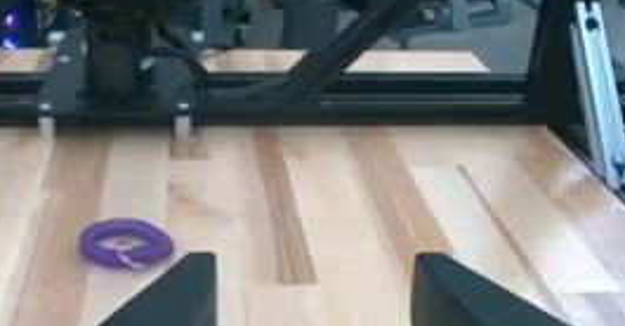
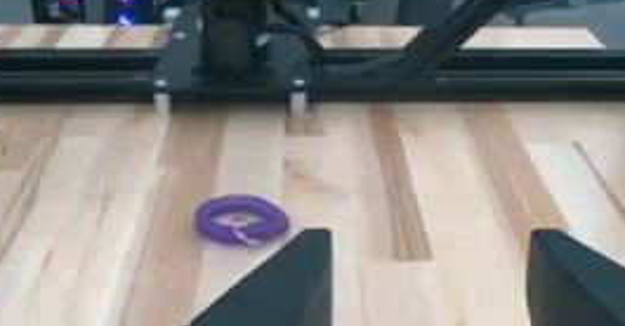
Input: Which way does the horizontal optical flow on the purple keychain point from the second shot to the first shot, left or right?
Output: left
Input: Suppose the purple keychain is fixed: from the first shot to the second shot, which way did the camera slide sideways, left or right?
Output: left
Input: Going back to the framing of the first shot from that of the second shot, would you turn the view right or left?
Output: right
